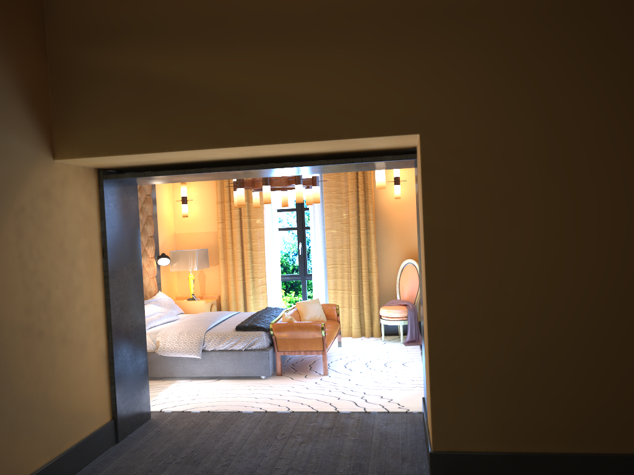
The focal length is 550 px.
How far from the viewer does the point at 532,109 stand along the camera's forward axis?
10.9 ft

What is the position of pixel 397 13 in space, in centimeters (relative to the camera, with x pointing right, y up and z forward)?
(50, 146, 341)

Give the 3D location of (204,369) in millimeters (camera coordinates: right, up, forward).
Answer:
(-1266, -1351, 6149)

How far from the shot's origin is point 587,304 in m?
3.31

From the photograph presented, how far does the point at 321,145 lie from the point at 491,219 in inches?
47.4

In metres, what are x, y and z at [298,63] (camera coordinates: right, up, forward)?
(-0.12, 1.19, 3.51)

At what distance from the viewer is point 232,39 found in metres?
3.57

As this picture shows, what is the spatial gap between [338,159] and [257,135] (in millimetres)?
730

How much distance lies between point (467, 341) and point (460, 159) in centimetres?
113

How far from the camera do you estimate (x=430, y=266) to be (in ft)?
11.3

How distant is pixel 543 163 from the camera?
3314 mm

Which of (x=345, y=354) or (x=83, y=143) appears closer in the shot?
(x=83, y=143)

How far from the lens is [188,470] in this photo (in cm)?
382

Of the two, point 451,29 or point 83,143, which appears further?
point 83,143

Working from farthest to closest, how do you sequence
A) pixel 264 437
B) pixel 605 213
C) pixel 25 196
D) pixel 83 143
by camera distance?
pixel 264 437 > pixel 83 143 > pixel 25 196 > pixel 605 213

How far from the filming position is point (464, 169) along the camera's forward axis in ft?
11.1

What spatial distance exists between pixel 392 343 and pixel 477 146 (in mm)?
4687

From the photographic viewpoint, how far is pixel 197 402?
5.35 meters

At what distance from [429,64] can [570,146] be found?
98 centimetres

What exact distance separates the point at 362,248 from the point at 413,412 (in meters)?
3.59

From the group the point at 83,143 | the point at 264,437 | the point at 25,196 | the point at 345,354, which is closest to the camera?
the point at 25,196

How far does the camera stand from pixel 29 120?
355cm

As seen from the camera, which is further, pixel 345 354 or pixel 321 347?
pixel 345 354
